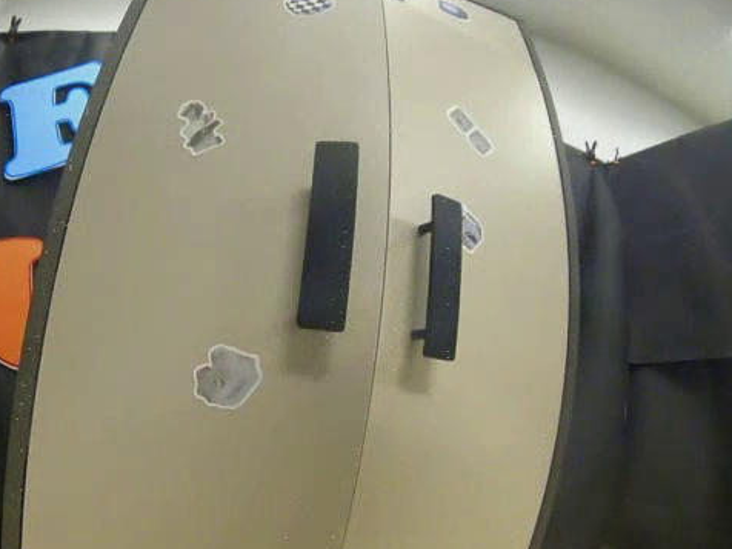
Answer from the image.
Need depth of the shoe cabinet at column 154, row 268 from the camera. Use centimetres. Digits only.
32.5

the depth at the point at column 297, row 71? Use centimetres. Digits only.
38.4

Can you tell how far the point at column 312, row 314 is from the camera? Use centimetres. Digits only.
30.9

How far from the camera would you say the point at column 525, row 148 is? Use centimetres. Digits only.
51.4

distance from camera to the point at column 506, row 359? Use centimetres. Digits only.
42.9

Identify whichever of the point at column 312, row 340 and the point at column 546, row 316 lies farther from the camera.
point at column 546, row 316

Report the depth value at the point at column 574, row 86. Use centimetres. Digits only.
141.2

how far the point at column 525, row 148 from the shoe cabinet at column 154, row 268
Use centimetres. Digits only.
41.2

